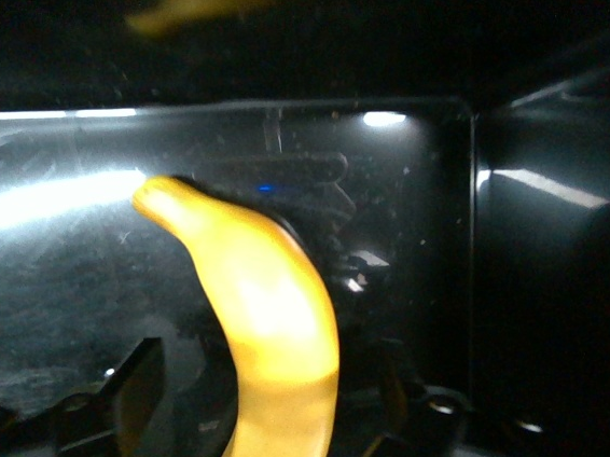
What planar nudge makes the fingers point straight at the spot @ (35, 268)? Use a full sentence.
The horizontal and vertical correction to target the spot @ (35, 268) is 0.094 m to the left and 0.038 m up.
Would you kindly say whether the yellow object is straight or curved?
It is curved
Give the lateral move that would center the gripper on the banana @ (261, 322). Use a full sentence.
The left/right gap between the gripper fingers and the banana @ (261, 322) measures 0.001 m to the left.
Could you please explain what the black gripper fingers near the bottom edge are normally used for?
They are normally used for grasping and holding objects.
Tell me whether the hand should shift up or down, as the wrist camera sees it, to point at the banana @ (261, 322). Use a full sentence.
In the wrist camera frame, the gripper points at the banana @ (261, 322) by going up.
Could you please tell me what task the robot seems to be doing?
Picking up or placing a banana
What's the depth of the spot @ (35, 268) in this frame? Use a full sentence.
The distance between the lens and the spot @ (35, 268) is 0.165 m.
